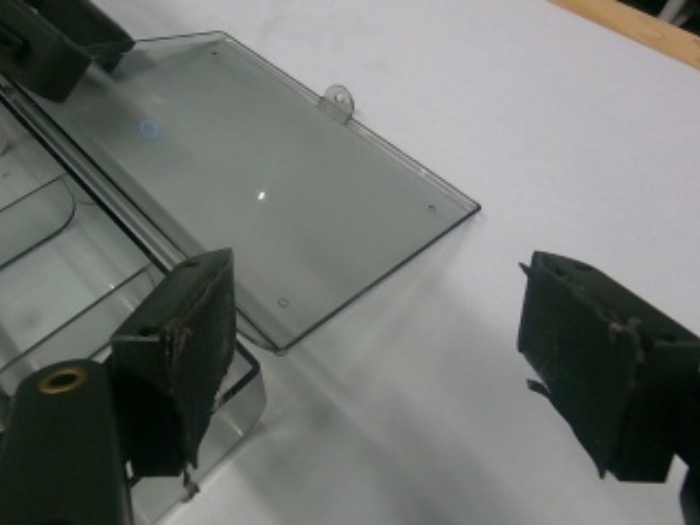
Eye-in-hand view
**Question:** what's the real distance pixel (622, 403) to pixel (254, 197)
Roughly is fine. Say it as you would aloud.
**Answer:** Seventeen centimetres.

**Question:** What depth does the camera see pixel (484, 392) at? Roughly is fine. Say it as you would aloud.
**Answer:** Seventeen centimetres.

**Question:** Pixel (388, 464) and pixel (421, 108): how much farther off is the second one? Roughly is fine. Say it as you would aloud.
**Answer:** Nine centimetres.

